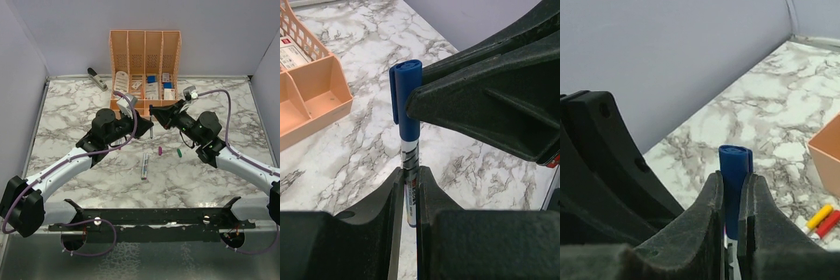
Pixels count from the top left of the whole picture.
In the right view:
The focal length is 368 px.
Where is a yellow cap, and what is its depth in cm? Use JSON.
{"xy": [820, 215], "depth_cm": 46.3}
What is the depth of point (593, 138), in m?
0.17
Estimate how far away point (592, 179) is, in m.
0.16
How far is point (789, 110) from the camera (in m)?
0.66
